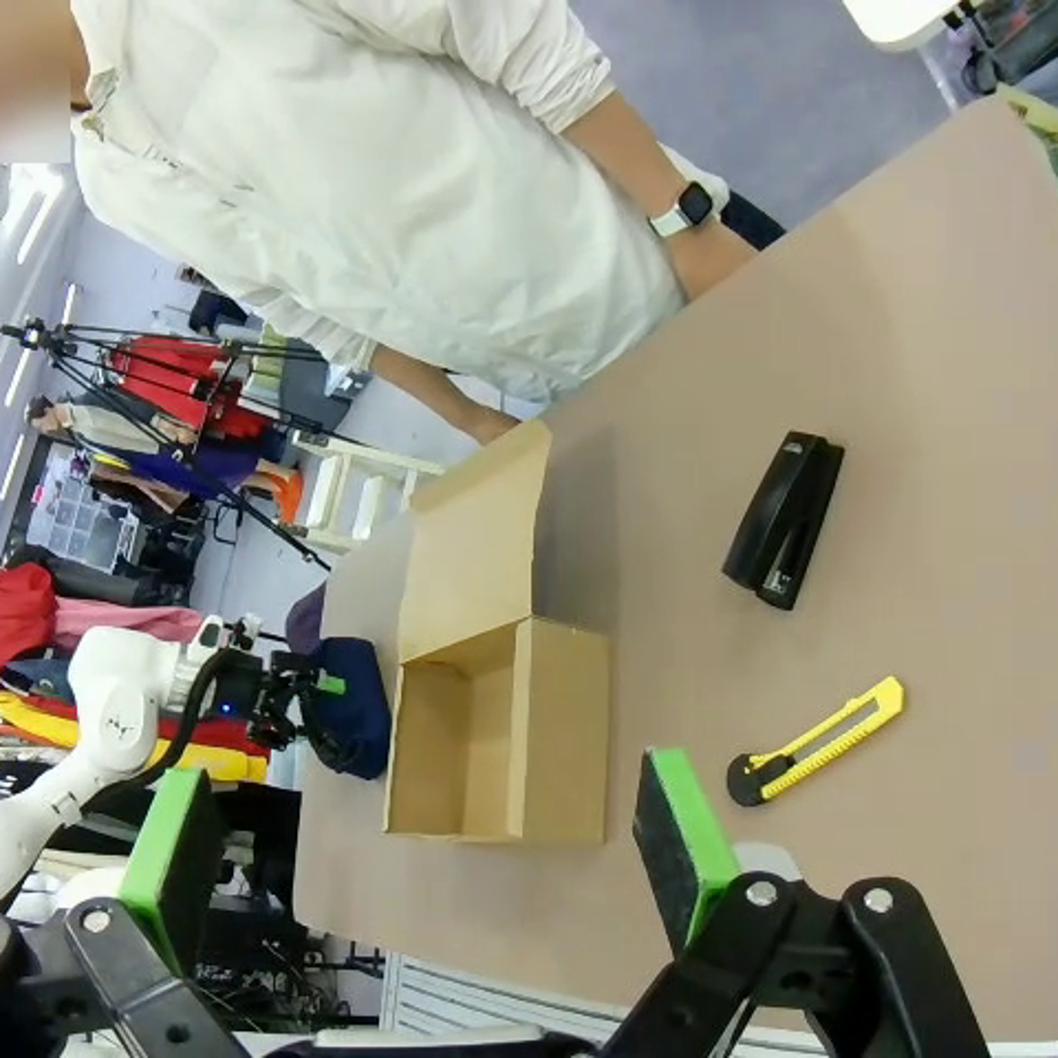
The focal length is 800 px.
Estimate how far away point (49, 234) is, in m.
5.148
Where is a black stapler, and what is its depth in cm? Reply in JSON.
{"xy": [772, 549], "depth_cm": 49.2}
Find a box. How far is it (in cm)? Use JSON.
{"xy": [472, 728], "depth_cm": 84.3}
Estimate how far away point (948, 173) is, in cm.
43.3
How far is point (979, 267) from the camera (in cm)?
40.7
